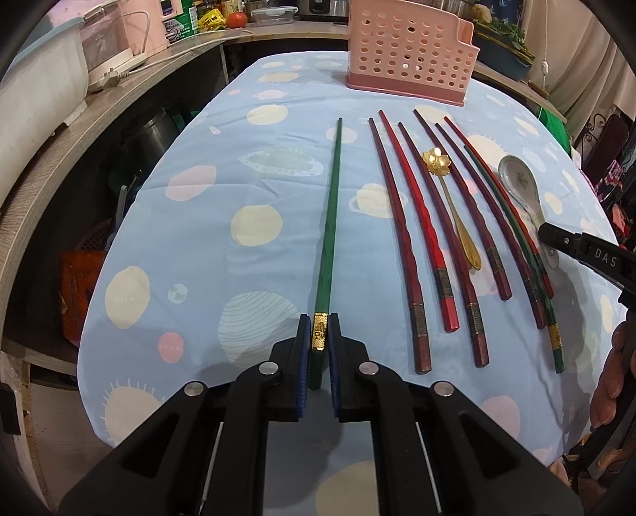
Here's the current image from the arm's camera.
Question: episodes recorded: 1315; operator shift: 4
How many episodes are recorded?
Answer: 1315 episodes

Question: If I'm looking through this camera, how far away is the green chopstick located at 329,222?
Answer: 15.9 centimeters.

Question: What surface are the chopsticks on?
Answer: They are on a light blue cloth-covered surface with a pattern of spots and round shapes.

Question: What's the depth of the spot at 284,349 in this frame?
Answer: 8.8 centimeters.

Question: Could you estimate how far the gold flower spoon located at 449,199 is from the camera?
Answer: 17.4 centimeters.

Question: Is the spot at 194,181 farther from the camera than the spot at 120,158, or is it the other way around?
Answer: The spot at 120,158.

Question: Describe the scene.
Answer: Red and green chopsticks lie on an ironing-board-shaped surface with a light blue patterned cover, along with two spoons. A black gripper reaches in from the bottom toward a green chopstick, and a hand holding a black tool shows at the right. A pink basket with holes sits at the far end, with a cluttered counter behind.

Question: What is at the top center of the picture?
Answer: It is a pink plastic basket with round holes.

